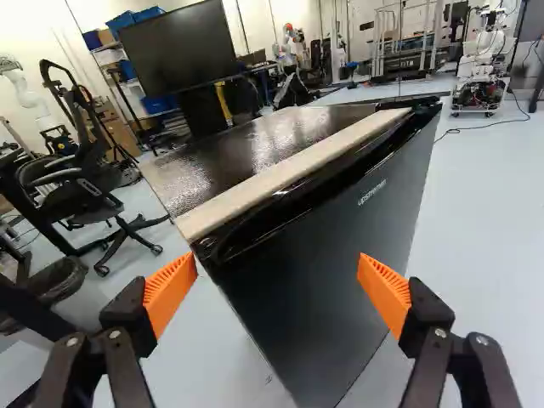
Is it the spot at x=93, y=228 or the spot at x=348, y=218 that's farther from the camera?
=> The spot at x=93, y=228.
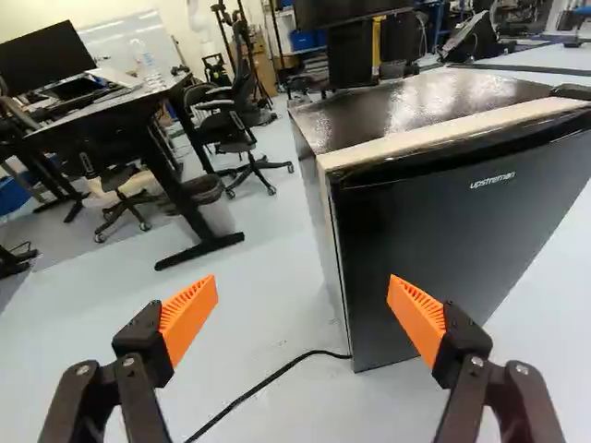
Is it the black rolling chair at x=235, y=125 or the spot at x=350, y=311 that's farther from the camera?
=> The black rolling chair at x=235, y=125.
